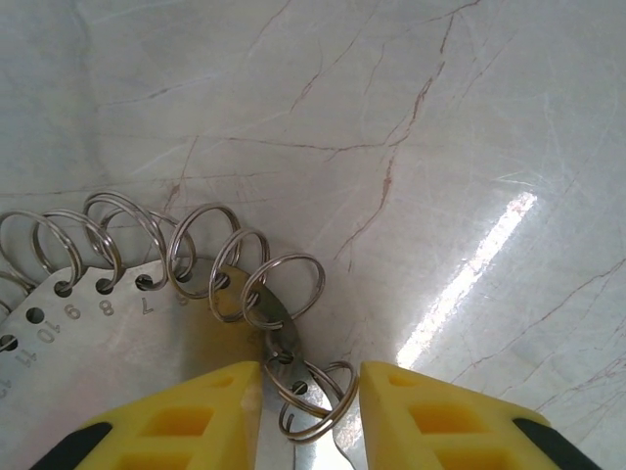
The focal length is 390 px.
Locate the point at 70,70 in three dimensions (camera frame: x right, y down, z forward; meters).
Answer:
(-0.057, -0.039, 0.091)

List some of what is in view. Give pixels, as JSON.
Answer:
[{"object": "end ring", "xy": [349, 397]}]

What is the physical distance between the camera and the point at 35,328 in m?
0.097

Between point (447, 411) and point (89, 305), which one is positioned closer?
point (447, 411)

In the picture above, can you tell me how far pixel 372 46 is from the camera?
0.313 ft

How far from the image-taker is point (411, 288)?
10.4 centimetres

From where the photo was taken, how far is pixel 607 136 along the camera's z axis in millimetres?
103

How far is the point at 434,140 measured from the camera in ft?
0.326

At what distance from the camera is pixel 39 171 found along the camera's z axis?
93 millimetres

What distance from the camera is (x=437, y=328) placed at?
0.106 metres

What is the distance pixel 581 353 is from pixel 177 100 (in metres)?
0.131

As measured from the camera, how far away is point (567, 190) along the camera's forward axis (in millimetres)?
104

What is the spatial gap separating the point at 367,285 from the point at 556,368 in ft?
0.203

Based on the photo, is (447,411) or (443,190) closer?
(447,411)

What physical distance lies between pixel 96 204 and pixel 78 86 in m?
0.028

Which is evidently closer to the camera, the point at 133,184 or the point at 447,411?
the point at 447,411

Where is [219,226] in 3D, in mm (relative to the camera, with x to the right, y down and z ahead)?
(-22, -2, 98)
